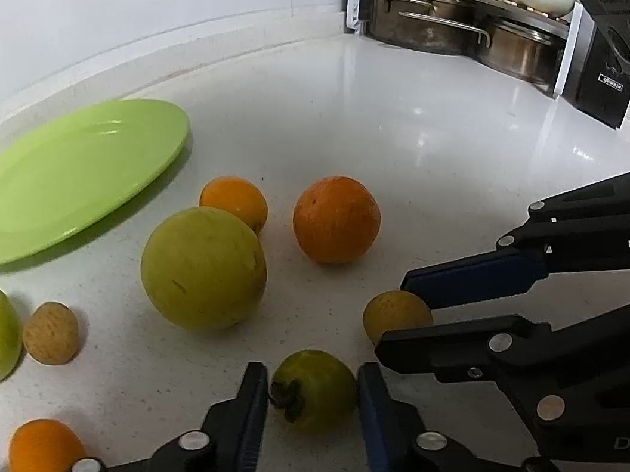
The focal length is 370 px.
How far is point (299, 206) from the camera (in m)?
0.165
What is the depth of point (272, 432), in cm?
12.5
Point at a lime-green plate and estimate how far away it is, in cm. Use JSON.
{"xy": [62, 177], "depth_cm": 23.3}
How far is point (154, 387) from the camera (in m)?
0.134
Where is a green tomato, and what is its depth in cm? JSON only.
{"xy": [314, 390], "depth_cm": 11.2}
